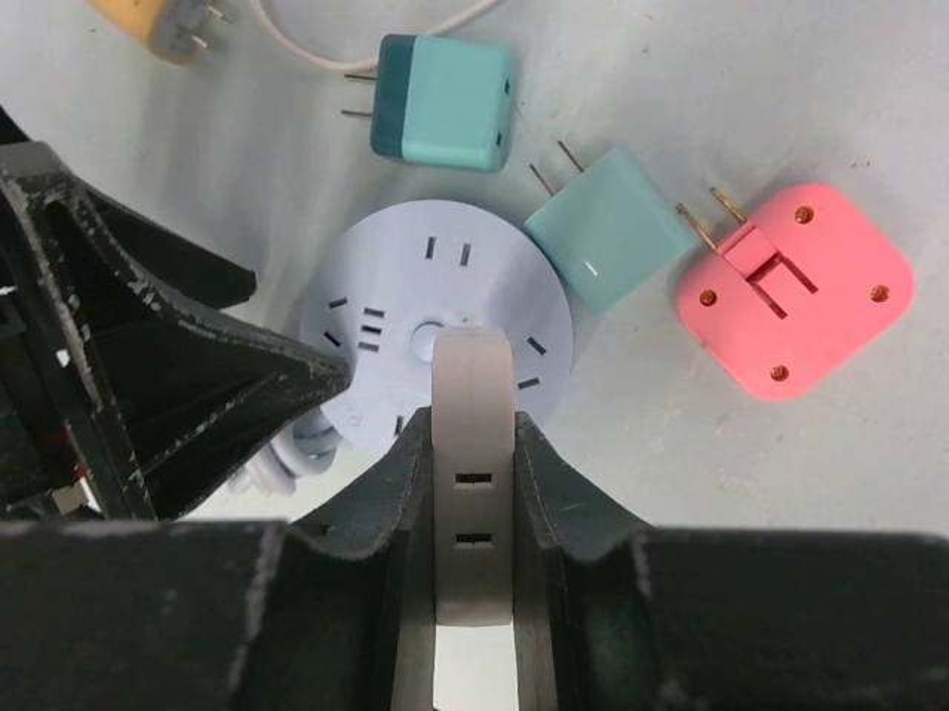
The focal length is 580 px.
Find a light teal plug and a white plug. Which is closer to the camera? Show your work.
Light teal plug: at (608, 225), depth: about 19.2 cm
White plug: at (475, 489), depth: about 11.5 cm
Compare the depths: 11.5 < 19.2
Answer: white plug
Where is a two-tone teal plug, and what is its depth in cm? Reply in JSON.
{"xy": [442, 101], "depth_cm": 19.6}
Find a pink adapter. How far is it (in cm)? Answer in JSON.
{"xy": [786, 289], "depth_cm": 19.4}
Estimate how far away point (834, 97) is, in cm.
19.5
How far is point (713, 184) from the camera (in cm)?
20.7
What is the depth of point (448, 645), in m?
0.262
